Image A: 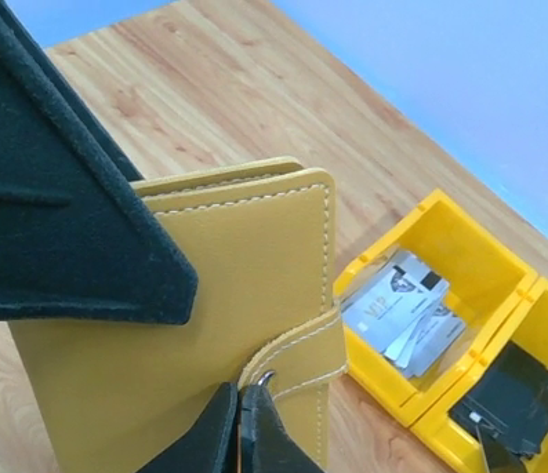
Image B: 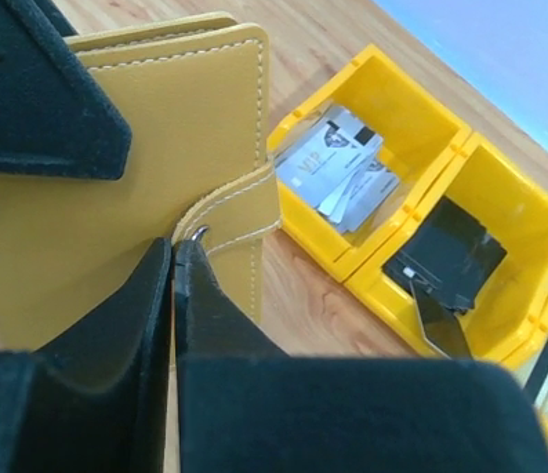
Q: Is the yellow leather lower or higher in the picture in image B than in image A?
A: higher
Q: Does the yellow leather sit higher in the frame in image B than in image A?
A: yes
